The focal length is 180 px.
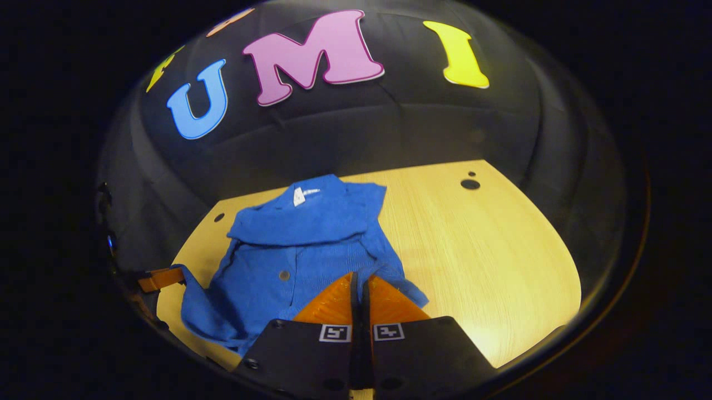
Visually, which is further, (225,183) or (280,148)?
(225,183)

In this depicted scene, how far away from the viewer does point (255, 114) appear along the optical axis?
41.5 cm

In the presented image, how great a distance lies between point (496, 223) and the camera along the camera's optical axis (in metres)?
0.266

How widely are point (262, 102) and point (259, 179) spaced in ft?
1.088

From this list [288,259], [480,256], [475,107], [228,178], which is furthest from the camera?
[228,178]

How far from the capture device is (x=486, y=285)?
0.181 meters

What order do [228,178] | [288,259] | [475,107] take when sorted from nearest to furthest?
[288,259] < [475,107] < [228,178]

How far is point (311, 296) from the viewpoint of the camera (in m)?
0.235

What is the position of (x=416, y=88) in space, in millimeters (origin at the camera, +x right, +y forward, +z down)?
(153, 350, -342)

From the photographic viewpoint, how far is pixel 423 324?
0.206 feet

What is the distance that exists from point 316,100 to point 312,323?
512mm

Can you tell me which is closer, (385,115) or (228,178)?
(385,115)

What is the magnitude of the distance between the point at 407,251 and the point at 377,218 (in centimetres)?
11.2

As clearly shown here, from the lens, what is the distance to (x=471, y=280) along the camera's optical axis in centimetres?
19.9

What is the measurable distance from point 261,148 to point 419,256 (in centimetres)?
57.3

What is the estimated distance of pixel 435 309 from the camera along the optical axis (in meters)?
0.182

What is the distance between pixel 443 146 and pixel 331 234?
0.431m

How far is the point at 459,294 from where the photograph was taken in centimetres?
18.9

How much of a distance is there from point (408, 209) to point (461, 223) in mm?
118

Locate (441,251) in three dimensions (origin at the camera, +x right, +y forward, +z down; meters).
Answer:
(0.139, 0.260, 0.087)

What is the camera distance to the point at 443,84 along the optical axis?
32.5 cm

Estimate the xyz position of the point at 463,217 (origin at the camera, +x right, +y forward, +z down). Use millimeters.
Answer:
(209, 307, 29)
